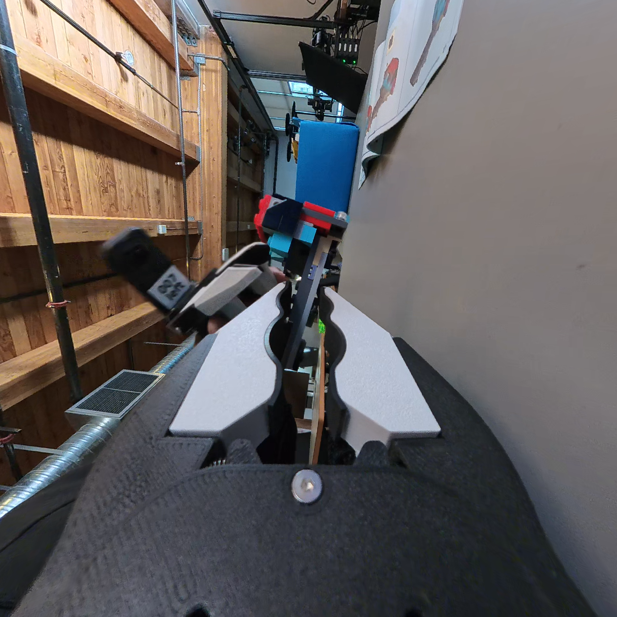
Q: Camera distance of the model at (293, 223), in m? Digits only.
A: 0.12
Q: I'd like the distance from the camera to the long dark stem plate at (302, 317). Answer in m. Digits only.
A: 0.13
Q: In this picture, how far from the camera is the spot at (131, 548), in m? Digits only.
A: 0.04
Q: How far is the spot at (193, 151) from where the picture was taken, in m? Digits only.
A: 4.26
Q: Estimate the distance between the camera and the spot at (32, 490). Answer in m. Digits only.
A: 1.67
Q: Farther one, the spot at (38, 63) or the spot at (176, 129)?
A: spot at (176, 129)
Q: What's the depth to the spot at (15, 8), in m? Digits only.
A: 2.03
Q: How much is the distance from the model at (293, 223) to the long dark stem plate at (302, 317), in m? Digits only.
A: 0.05
